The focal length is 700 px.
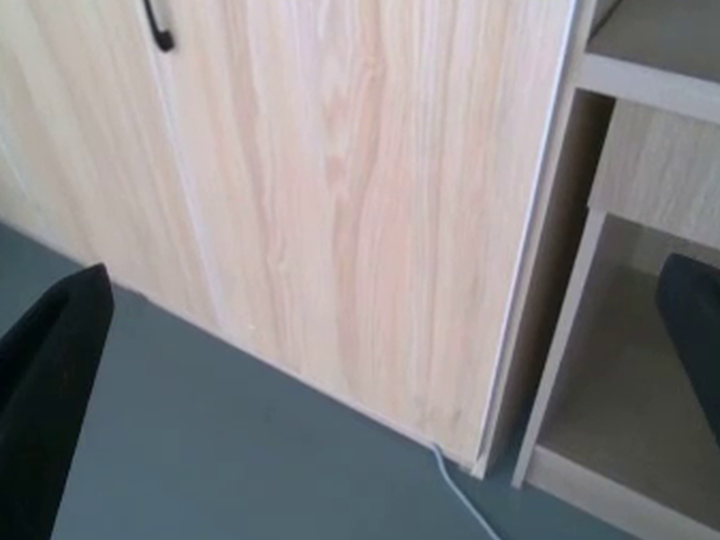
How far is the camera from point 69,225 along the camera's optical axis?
112.1 centimetres

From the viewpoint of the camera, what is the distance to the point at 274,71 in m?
0.677

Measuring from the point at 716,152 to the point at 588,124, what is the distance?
0.104m

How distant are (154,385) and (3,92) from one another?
0.502 m

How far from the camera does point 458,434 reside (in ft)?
3.122

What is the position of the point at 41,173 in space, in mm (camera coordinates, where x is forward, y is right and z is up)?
(1049, -488, 146)

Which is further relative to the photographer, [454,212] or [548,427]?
[548,427]

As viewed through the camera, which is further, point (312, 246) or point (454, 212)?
point (312, 246)

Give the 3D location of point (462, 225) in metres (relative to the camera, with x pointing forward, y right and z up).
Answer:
(0.694, 0.099, 0.042)

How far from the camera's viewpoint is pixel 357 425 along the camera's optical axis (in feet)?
3.585

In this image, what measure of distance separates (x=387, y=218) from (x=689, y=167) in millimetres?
288

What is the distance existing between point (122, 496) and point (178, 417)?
149 mm

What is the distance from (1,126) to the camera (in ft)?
3.324

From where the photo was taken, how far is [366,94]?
0.645 metres

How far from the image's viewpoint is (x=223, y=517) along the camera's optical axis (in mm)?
994

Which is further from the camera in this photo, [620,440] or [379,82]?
[620,440]

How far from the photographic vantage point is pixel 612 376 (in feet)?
3.372

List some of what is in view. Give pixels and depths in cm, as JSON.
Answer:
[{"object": "floor", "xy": [272, 494], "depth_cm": 101.7}]
